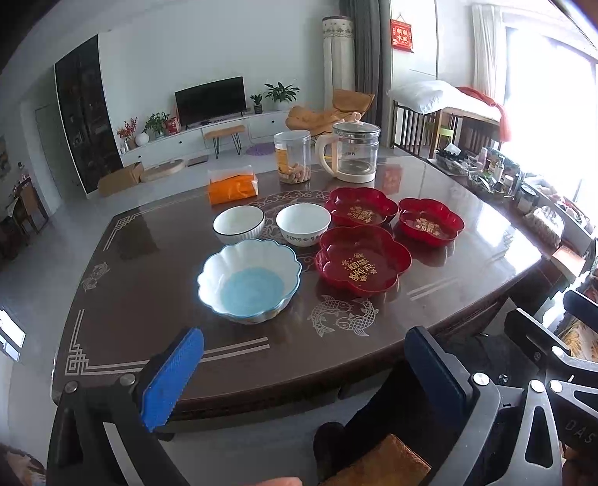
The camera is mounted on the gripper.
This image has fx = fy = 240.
Q: How far off is the spot at pixel (470, 243) from whoever took this picture?
A: about 48.8 centimetres
Q: Is distance camera to the spot at pixel (332, 240) smaller than 100 centimetres?
A: yes
Q: From the camera's point of view, which is nearer: the spot at pixel (428, 250) or the spot at pixel (393, 226)?
A: the spot at pixel (428, 250)
Q: How far into the scene is the spot at pixel (347, 259), counting from the camera?
A: about 46.4 centimetres
Q: is the spot at pixel (480, 240) further away than 100 centimetres from cam
A: no
